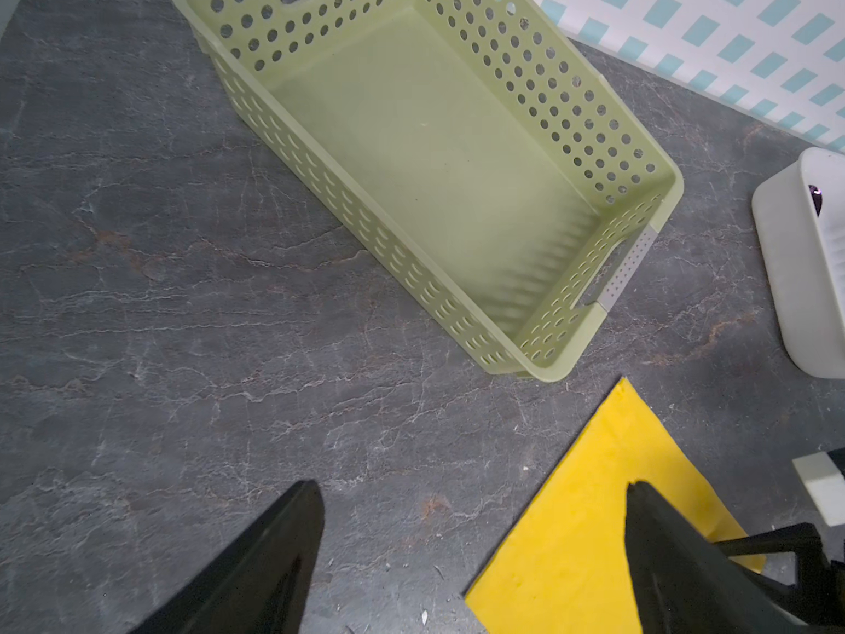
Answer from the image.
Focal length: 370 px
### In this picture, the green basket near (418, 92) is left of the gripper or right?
Left

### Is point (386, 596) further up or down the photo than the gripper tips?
Down

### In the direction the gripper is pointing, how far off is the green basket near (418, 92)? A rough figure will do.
Approx. 30 centimetres

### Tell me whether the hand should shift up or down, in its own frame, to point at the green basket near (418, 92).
Up

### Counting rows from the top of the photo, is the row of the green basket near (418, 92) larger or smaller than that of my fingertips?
Smaller

